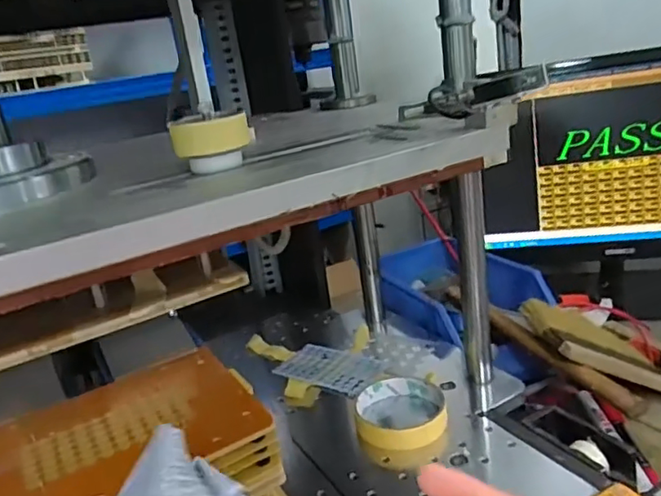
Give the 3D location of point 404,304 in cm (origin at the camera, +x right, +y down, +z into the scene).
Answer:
(9.2, 7.0, 72.0)

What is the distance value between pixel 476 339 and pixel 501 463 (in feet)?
0.453

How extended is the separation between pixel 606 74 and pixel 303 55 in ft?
1.271

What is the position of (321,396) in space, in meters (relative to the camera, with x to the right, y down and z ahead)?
(-0.009, 0.148, 0.576)

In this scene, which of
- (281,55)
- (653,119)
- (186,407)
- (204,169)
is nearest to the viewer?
(204,169)

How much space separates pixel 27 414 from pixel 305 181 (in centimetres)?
31.2

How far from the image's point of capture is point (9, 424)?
1.454 feet

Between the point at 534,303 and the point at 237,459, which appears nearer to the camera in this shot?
the point at 237,459

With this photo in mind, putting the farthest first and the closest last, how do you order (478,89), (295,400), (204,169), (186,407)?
(295,400) > (186,407) > (204,169) > (478,89)

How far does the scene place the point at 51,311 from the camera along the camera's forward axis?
0.331 meters

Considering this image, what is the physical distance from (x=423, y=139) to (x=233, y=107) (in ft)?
1.470

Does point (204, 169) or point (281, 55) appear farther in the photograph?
point (281, 55)

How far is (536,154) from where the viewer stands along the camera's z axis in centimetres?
79.6

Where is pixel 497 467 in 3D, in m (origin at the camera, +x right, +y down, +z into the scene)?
(0.167, 0.220, 0.582)

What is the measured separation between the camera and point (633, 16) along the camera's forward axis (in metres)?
1.139

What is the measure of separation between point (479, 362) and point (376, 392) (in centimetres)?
10.3

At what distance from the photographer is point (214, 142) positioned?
348 mm

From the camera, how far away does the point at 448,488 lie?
25.1cm

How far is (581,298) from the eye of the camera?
0.784 m

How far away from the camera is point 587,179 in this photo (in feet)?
2.578

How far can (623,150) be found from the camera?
2.506ft

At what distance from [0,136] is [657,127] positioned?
73.8 cm
